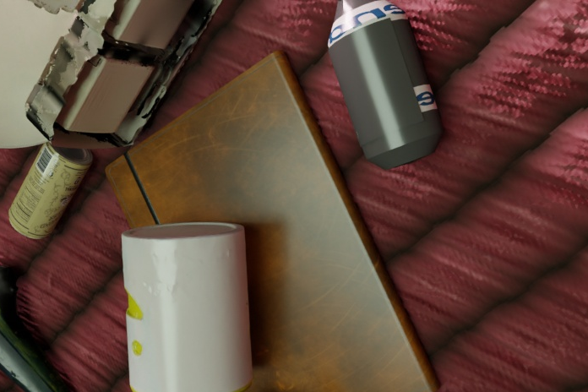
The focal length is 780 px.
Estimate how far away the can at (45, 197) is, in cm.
60.2
